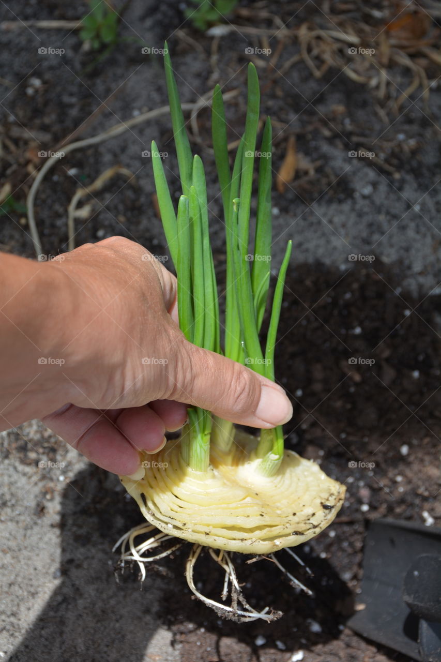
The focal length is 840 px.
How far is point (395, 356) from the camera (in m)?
0.483
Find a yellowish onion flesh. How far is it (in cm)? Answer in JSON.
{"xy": [236, 498], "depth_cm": 37.5}
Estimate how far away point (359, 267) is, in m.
0.503
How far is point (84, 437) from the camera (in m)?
0.374
